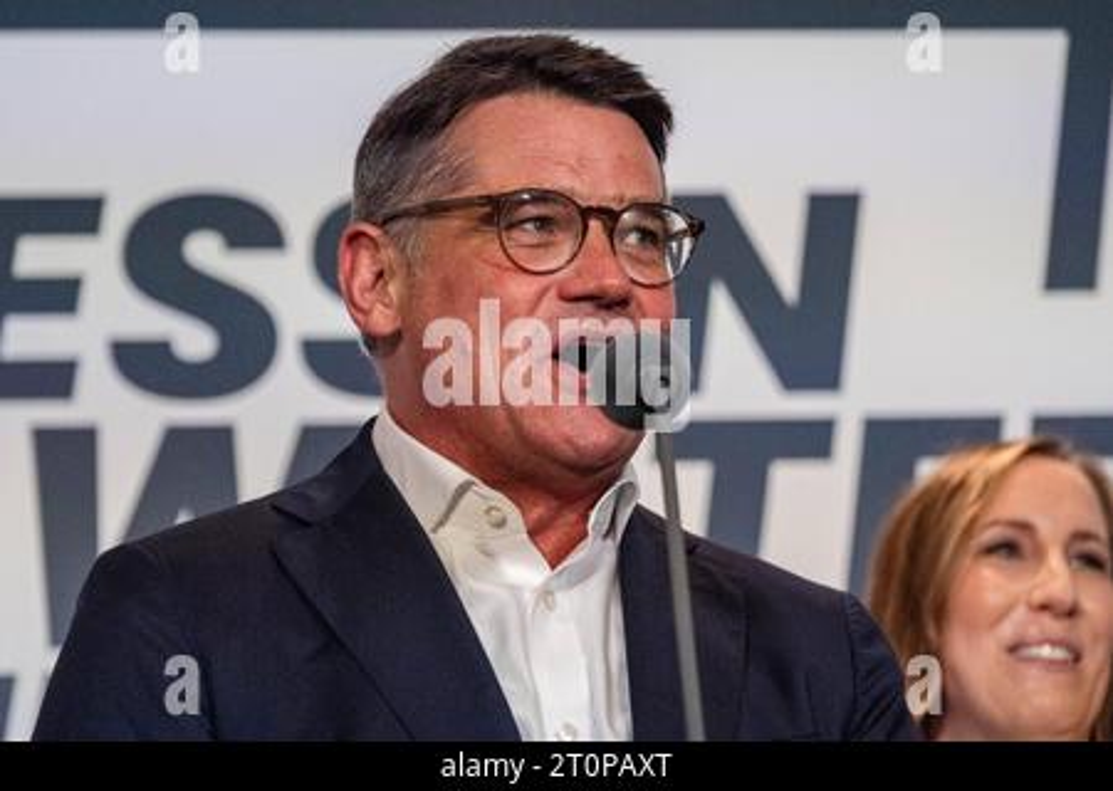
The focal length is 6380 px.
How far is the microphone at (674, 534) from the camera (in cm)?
319.2
